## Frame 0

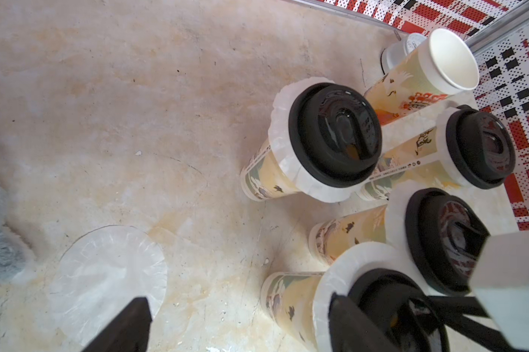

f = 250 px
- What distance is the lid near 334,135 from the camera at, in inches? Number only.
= 7.9
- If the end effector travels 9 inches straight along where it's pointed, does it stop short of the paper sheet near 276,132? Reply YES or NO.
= NO
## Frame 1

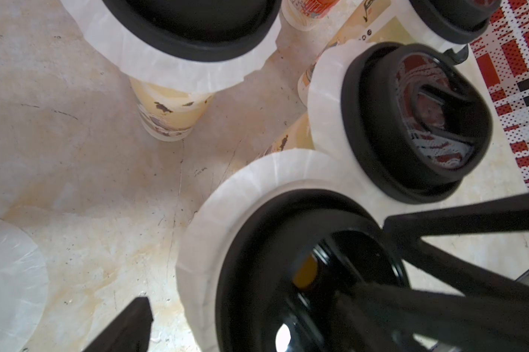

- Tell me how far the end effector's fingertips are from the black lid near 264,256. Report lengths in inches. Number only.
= 0.9
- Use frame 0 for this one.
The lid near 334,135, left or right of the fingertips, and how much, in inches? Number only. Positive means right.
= +3.0
